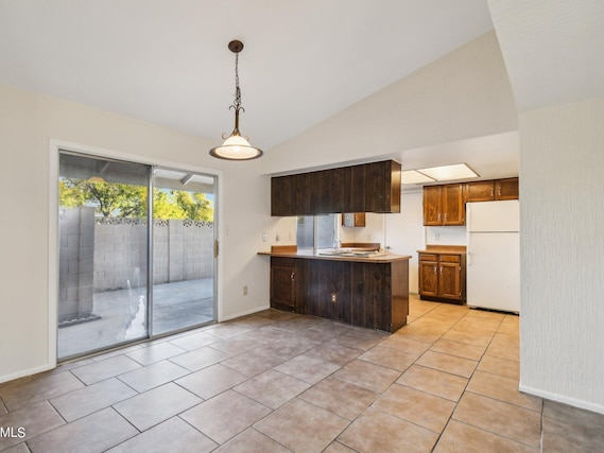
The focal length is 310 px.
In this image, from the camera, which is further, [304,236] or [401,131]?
[304,236]

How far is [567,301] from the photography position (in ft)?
7.98

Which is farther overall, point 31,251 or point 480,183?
point 480,183

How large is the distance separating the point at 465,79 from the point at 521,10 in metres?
1.78

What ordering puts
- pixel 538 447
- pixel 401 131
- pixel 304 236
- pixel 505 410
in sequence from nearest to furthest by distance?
pixel 538 447, pixel 505 410, pixel 401 131, pixel 304 236

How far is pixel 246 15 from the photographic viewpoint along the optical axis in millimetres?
2432

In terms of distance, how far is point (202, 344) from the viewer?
3472 mm

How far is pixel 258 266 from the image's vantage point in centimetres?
498

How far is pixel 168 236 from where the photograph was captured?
3.79 m

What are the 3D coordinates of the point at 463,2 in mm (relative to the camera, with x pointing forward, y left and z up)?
(2582, -1318, 1837)

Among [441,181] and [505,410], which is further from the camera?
[441,181]

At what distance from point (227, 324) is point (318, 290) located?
1.40 meters

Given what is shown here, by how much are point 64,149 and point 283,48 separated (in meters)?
2.34

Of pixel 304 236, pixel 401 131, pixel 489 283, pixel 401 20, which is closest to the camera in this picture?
pixel 401 20

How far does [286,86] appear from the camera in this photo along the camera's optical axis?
3390 mm

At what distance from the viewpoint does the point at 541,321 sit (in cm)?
252

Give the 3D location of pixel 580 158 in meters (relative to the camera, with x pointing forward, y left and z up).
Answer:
(2.39, -2.07, 0.51)

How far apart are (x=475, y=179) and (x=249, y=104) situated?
13.3 ft

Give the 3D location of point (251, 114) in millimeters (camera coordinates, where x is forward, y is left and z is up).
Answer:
(3790, 637, 1396)

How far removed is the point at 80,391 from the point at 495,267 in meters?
5.54

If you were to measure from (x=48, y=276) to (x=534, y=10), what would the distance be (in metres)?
3.98

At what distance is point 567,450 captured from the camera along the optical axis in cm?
188

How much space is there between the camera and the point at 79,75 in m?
2.66
